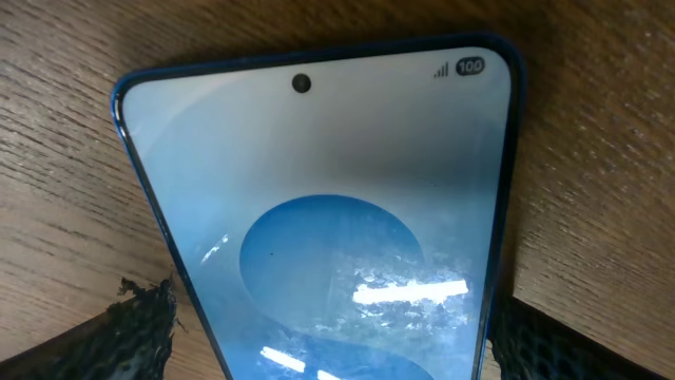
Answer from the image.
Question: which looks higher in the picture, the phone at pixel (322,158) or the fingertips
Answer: the phone at pixel (322,158)

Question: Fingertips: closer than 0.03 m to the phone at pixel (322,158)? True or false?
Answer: false

